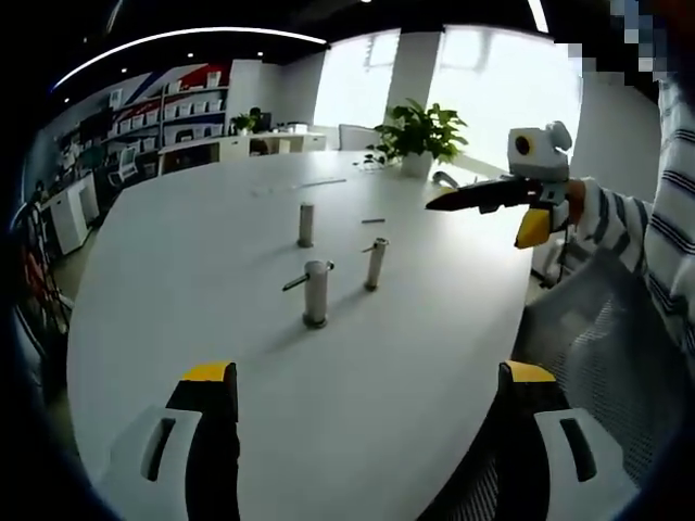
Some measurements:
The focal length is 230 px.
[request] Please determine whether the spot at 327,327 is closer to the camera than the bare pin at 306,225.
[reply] Yes
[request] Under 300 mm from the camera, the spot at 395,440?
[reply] Yes
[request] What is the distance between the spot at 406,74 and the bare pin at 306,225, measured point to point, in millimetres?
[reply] 3106 mm
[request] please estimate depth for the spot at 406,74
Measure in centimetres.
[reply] 217.2 cm
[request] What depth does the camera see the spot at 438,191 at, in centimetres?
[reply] 77.4 cm
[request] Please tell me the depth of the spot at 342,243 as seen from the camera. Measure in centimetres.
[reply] 35.4 cm
